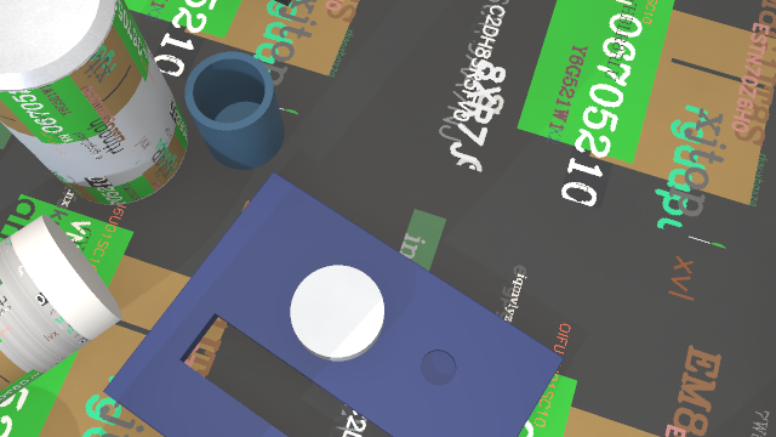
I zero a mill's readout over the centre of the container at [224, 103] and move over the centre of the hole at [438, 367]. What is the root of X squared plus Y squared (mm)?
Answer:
150 millimeters
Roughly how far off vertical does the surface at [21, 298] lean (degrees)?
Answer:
73°
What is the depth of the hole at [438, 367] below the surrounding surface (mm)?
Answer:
3 millimeters
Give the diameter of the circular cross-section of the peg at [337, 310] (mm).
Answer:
41 millimeters
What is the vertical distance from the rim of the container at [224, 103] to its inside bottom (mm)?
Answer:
42 millimeters
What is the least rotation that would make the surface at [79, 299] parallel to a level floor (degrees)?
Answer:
45°
